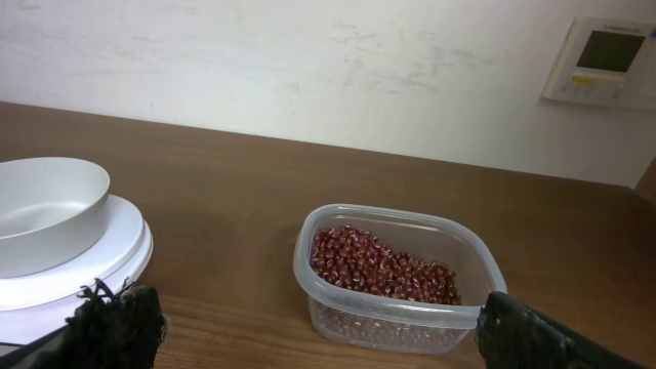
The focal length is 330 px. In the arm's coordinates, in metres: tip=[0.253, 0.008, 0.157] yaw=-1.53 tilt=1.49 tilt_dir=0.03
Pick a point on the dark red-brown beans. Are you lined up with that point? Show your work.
Dark red-brown beans: at (384, 263)
Spot straight below the gripper: below the image
Offset right in the image ≈ 0.061 m
Offset up in the image ≈ 0.144 m
Image right, in the arm's axes = (cos(yaw), sin(yaw)) = (cos(-1.53), sin(-1.53)) = (0.041, -0.999)
Image up, in the arm's axes = (-sin(yaw), cos(yaw)) = (0.999, 0.041)
Move = offset right * image right + offset up * image up = 0.061 * (0.041, -0.999) + 0.144 * (0.999, 0.041) = (0.146, -0.055) m
Goal = tip + move = (0.253, 0.008) + (0.146, -0.055) = (0.399, -0.047) m
Length of the move = sqrt(0.146^2 + (-0.055)^2) = 0.156 m
Lined up (within 0.02 m)? 0.156 >= 0.02, so no
